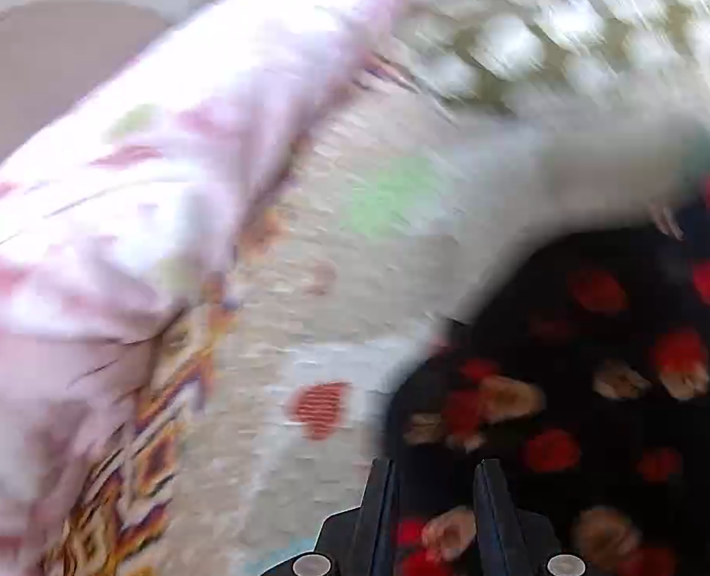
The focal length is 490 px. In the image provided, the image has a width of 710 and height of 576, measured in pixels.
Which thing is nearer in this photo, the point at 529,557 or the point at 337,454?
the point at 529,557

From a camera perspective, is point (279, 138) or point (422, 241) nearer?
point (422, 241)

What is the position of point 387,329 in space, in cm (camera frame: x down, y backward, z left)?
(2.8, -33.2, -2.2)

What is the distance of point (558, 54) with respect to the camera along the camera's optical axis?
31.6 centimetres

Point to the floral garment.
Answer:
(702,404)

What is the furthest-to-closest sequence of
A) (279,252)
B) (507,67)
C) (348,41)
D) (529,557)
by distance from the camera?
(348,41) > (279,252) > (507,67) > (529,557)

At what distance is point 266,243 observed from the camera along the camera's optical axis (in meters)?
0.52

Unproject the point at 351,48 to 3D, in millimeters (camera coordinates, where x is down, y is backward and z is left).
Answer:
(-327, -604, 15)

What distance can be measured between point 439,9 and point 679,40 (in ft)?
0.65

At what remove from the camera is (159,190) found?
425mm

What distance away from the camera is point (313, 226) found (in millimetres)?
468

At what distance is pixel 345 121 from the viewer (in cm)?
57.5

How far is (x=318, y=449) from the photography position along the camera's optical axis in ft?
0.98

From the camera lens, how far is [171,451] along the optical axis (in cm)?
39.8

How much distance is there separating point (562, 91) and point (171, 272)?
385mm

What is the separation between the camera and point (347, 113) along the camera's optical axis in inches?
23.12

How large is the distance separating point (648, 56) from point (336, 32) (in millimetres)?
408

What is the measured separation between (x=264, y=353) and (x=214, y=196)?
17.9 centimetres
